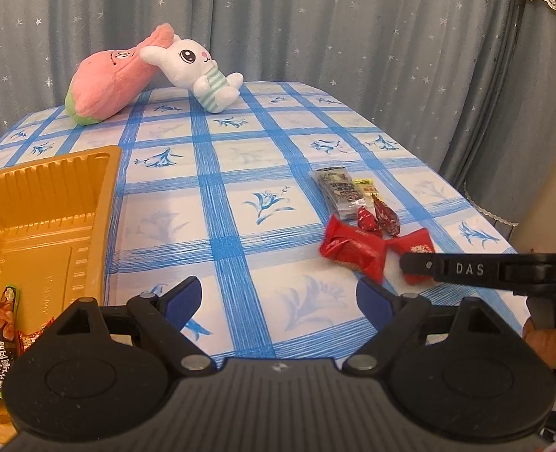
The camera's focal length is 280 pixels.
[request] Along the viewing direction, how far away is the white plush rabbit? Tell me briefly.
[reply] Roughly 423 mm from the viewpoint.
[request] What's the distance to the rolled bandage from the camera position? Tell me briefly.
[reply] I can't see the rolled bandage here.
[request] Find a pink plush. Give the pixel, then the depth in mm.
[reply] (108, 85), 373 mm
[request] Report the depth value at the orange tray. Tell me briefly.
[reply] Maybe 229 mm.
